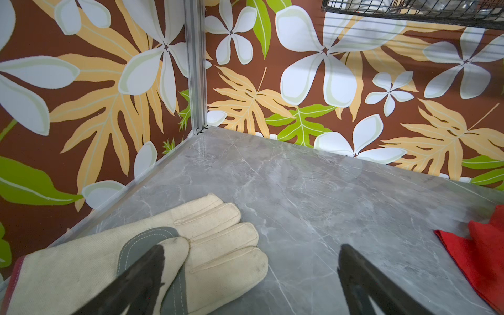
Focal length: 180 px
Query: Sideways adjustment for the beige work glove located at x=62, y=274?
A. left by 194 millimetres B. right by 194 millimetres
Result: A
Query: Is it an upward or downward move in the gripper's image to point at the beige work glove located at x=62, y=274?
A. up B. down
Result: B
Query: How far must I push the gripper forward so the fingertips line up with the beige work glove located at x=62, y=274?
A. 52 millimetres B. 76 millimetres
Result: A
